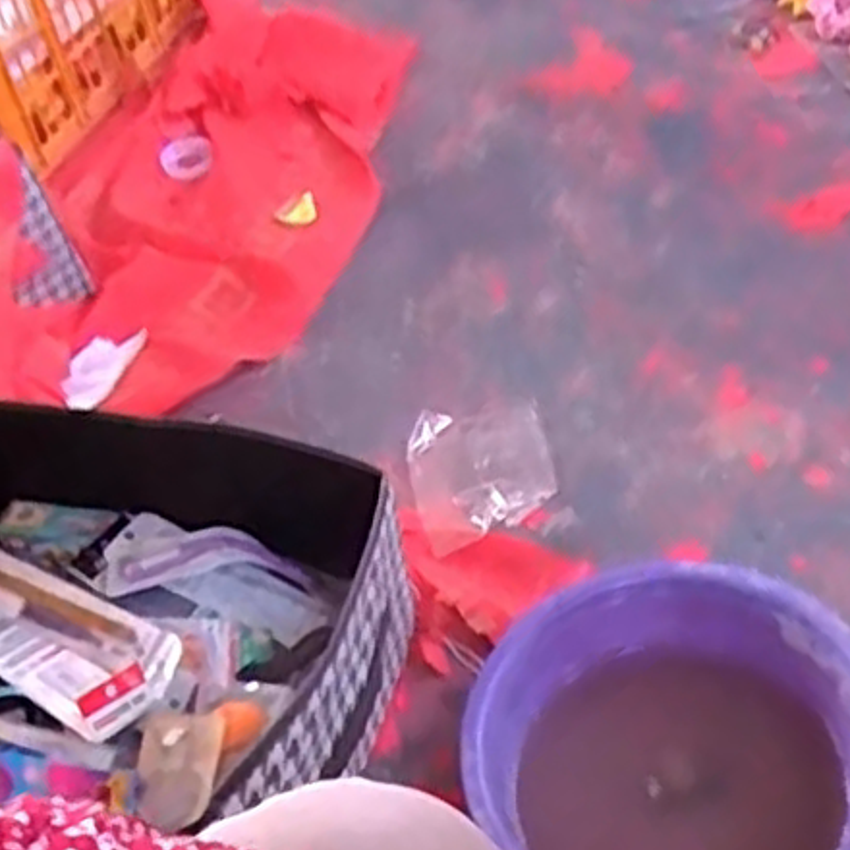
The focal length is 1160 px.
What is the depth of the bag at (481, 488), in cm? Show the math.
Edge pixels: (405, 478), (557, 479)
Physical span ≈ 13.8 cm
Span in pixels = √((557 − 405)² + (479 − 478)²) = 152 px
Distance from the camera = focal length × physical span / span in pixels = 1160 × 13.8 / 152 = 105.3 cm
